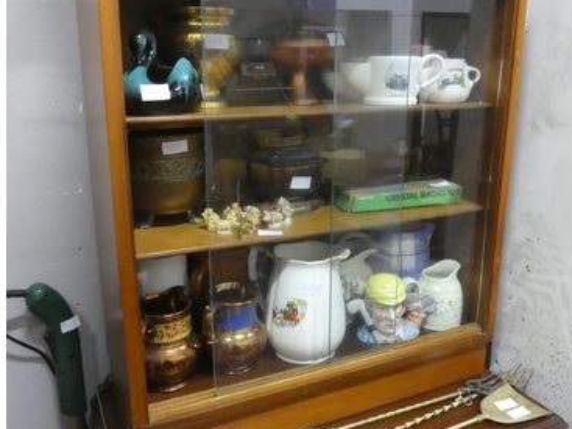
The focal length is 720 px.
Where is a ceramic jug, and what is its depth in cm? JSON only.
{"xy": [304, 300], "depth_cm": 130.0}
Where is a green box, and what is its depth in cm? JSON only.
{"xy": [399, 195], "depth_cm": 139.2}
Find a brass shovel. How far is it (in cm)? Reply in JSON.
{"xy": [490, 411], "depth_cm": 134.2}
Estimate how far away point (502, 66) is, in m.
1.331
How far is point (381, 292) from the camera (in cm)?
136.9
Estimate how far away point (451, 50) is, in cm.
136.5
